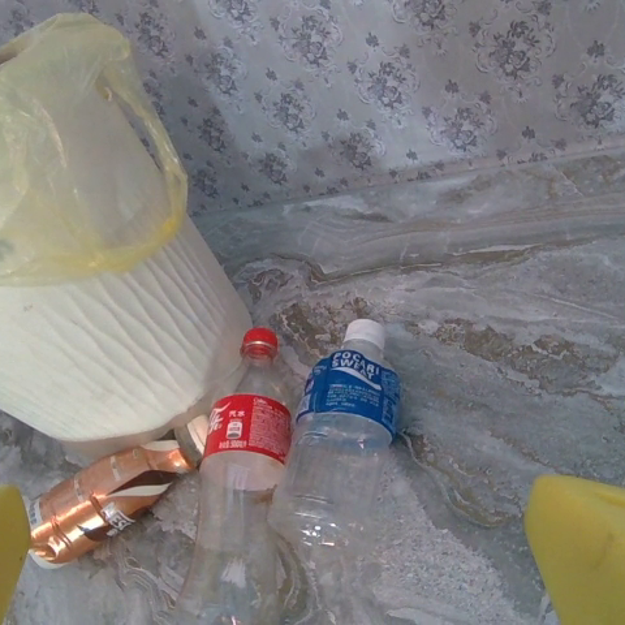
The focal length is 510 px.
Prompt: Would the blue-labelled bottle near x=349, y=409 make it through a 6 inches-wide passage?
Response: Yes.

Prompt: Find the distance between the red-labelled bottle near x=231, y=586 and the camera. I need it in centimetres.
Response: 34.1 centimetres.

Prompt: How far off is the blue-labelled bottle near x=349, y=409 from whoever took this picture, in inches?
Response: 12.7 inches.

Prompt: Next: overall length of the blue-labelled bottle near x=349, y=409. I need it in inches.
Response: 6.3 inches.

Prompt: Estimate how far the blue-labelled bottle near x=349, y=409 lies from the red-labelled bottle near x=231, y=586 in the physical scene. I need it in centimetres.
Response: 14.7 centimetres.

